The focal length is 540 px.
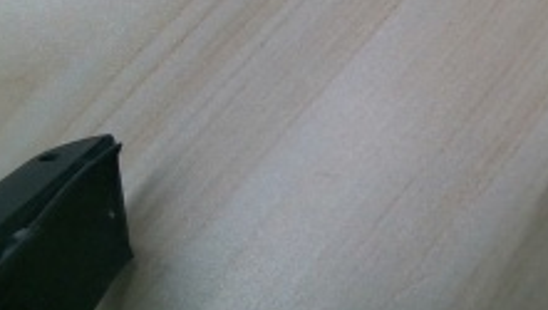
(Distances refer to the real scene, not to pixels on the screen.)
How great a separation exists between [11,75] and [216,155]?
0.159 ft

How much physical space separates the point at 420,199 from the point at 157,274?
1.94 inches

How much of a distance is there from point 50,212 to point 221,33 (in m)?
0.06

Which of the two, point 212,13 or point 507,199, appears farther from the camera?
point 212,13

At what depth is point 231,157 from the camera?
0.348ft

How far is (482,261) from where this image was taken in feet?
0.31

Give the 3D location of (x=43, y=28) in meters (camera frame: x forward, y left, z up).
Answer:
(0.122, 0.050, 0.028)

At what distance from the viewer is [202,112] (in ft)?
0.36

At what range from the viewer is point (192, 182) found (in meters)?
0.10

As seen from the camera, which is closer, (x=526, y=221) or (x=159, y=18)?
(x=526, y=221)

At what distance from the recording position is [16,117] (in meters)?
0.11

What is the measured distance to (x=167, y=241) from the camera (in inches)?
4.00

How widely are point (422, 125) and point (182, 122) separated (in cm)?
4.8

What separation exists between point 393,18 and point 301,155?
3.8 cm

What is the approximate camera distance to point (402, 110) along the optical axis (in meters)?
0.11

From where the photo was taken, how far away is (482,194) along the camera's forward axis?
0.323ft

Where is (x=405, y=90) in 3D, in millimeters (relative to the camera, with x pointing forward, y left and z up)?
(108, -27, 13)

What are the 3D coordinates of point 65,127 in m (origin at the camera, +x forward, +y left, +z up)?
(0.113, 0.041, 0.006)

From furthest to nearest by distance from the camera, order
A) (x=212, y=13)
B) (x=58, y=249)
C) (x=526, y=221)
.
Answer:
(x=212, y=13)
(x=526, y=221)
(x=58, y=249)

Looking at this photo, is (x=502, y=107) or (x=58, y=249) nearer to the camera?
(x=58, y=249)

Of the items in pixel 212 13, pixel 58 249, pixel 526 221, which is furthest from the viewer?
pixel 212 13

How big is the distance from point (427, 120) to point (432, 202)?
17mm

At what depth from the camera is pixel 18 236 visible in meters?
0.07
